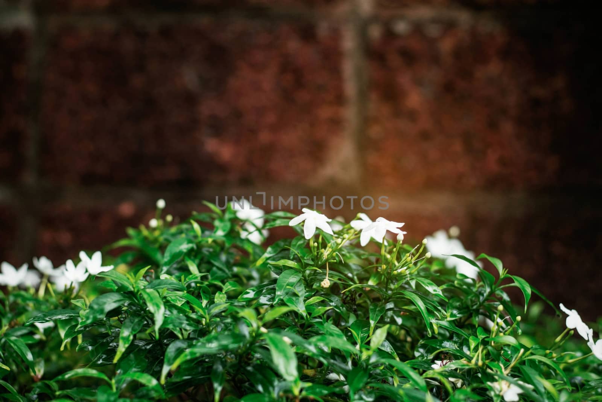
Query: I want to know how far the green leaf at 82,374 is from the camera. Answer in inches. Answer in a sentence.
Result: The z-distance from the camera to the green leaf at 82,374 is 14.4 inches.
